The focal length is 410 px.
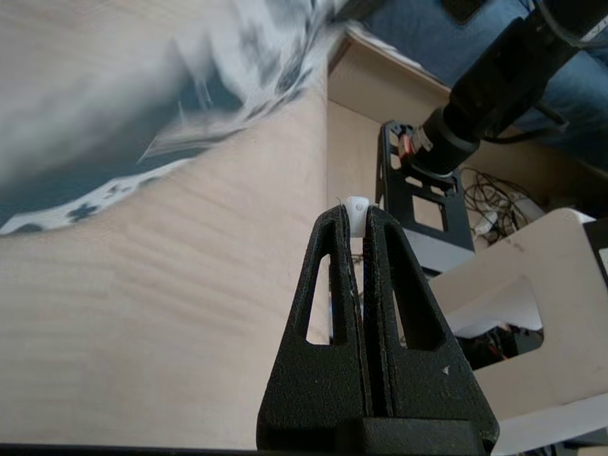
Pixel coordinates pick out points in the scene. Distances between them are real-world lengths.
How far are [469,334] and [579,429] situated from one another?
0.426 ft

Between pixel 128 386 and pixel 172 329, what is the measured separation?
31 mm

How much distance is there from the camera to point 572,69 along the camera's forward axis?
142.3 centimetres

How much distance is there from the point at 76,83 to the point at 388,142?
1.615 feet

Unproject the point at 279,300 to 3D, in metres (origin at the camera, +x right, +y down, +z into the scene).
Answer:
(-0.013, 0.041, 0.231)

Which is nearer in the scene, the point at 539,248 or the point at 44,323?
the point at 44,323

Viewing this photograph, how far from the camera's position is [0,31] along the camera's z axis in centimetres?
22.8

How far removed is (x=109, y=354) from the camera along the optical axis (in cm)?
17.3

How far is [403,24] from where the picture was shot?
1311 mm

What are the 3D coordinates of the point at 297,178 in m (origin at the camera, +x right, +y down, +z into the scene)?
(-0.004, -0.034, 0.285)

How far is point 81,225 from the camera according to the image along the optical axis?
0.20 meters

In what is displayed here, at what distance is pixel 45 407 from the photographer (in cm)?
15.2

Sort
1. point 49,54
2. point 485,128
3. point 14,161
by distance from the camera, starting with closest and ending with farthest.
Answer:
point 14,161 → point 49,54 → point 485,128

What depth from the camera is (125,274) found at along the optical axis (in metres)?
0.20

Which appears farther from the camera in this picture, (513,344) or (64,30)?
(513,344)

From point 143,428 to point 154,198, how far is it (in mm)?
114

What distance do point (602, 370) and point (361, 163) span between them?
1.34 m

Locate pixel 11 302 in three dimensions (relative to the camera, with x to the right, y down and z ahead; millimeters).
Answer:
(-115, 29, 166)

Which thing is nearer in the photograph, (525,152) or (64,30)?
(64,30)

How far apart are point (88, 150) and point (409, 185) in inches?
19.02

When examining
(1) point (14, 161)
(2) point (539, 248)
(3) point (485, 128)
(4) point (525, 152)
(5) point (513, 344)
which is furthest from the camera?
(4) point (525, 152)

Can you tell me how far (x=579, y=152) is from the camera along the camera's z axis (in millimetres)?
1634

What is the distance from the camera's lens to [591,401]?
26.1 centimetres
